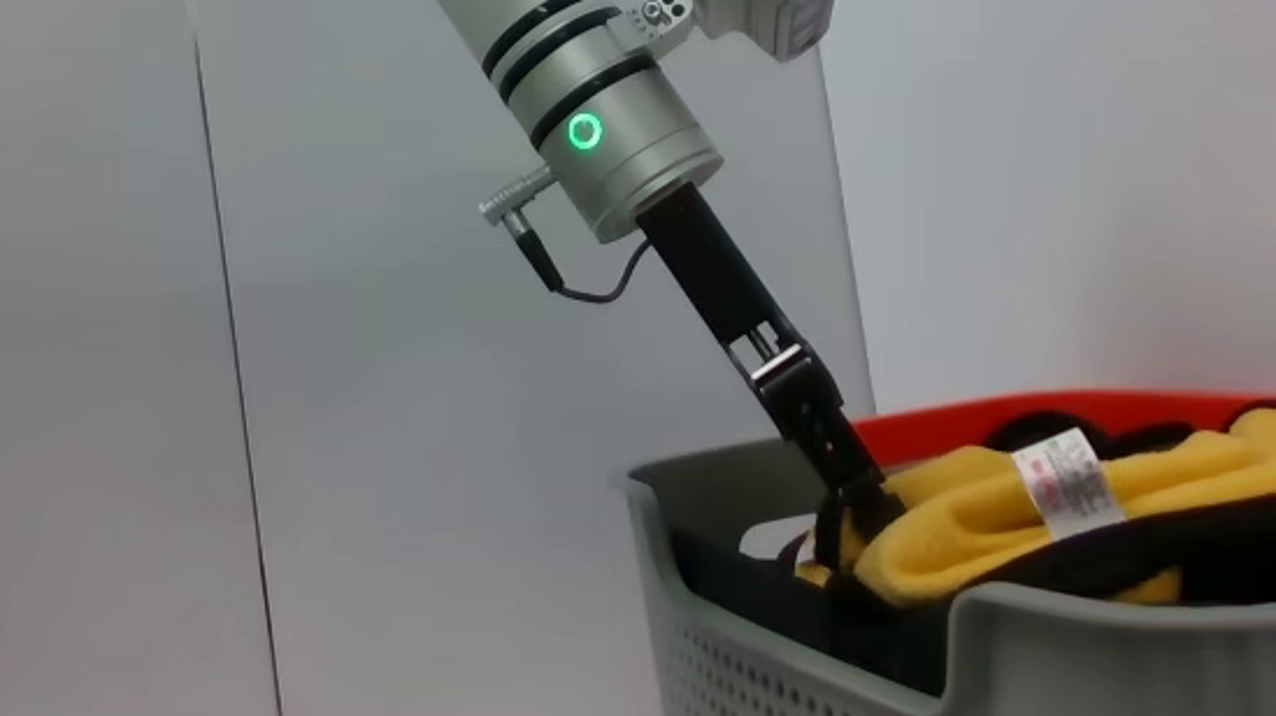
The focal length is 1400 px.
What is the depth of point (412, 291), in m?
0.816
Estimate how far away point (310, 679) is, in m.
0.771
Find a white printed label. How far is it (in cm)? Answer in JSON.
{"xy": [1065, 482], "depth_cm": 45.4}
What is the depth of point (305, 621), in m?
0.774
